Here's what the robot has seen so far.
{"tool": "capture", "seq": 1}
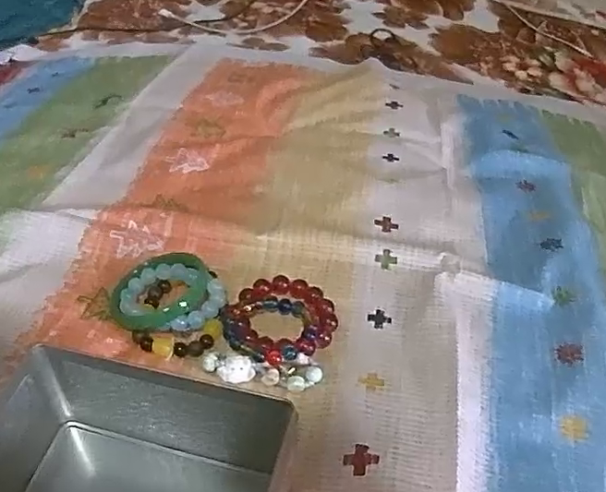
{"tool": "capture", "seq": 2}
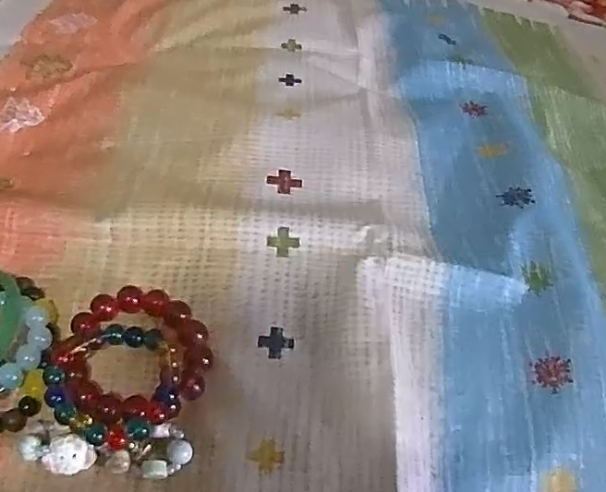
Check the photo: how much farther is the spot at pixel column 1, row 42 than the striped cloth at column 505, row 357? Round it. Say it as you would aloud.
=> six inches
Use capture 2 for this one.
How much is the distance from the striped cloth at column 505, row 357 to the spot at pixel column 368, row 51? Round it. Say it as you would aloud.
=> eleven inches
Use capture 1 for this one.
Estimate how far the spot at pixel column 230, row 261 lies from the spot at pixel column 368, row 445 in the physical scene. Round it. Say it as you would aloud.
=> seven inches
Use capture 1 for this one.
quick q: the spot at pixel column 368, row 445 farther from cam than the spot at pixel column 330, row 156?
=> no
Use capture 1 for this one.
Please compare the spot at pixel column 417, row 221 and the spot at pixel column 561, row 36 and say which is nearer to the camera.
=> the spot at pixel column 417, row 221
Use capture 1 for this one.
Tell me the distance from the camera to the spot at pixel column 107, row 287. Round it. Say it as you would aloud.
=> sixteen inches
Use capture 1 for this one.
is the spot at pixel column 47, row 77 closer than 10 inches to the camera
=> no
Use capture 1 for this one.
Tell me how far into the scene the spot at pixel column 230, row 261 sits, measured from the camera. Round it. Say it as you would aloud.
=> seventeen inches
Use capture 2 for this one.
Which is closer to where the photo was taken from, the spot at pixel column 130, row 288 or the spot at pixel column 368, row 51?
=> the spot at pixel column 130, row 288
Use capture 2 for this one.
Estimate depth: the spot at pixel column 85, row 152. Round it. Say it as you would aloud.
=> thirteen inches
